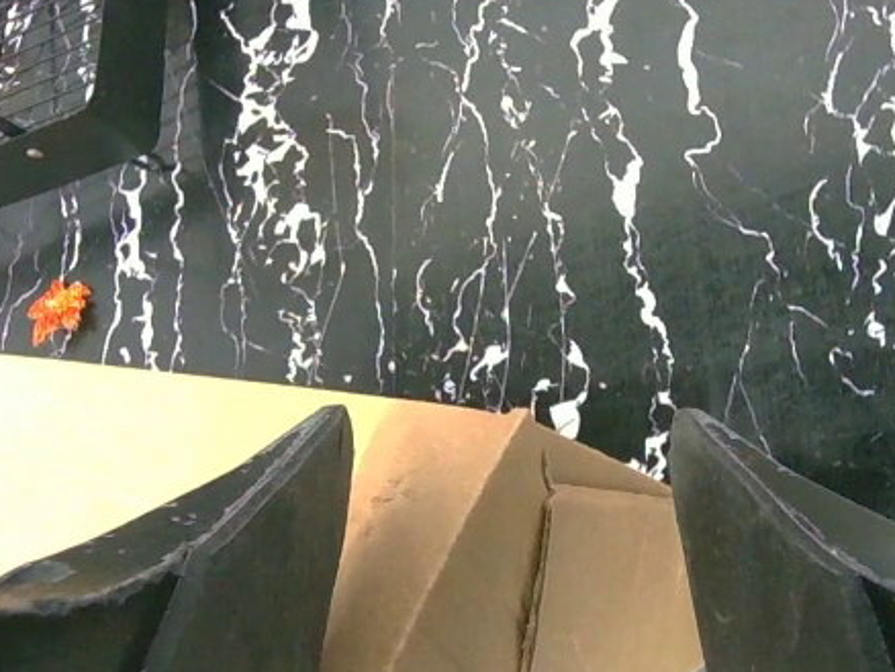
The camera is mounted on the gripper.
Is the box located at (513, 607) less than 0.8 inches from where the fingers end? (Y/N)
N
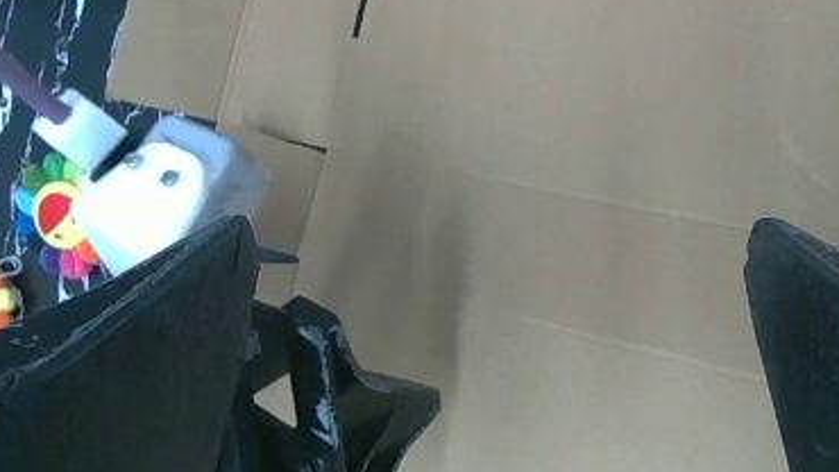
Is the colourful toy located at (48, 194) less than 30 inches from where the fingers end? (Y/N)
Y
